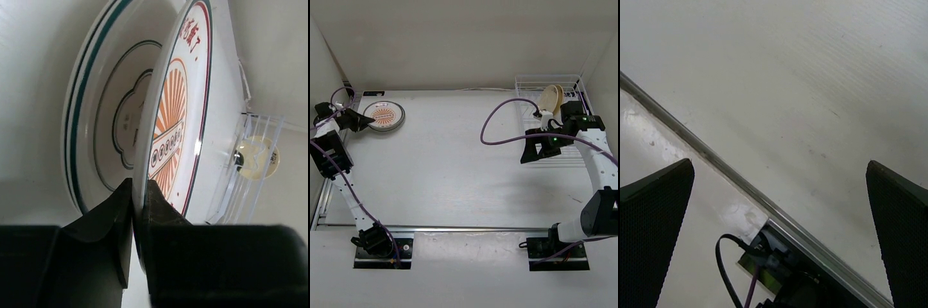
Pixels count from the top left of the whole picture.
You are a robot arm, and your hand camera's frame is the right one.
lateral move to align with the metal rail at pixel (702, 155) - Left: 12.3 centimeters.
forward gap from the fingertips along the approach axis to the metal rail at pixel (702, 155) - 15.7 centimeters.
